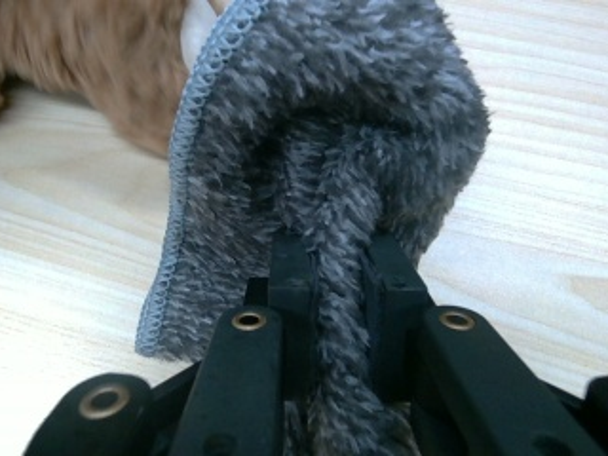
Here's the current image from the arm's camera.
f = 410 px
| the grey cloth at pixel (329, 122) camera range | 82 mm. |
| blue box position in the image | Blue box not found. |
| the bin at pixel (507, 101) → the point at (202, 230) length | Bin not found. |
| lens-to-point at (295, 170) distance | 86 mm. |
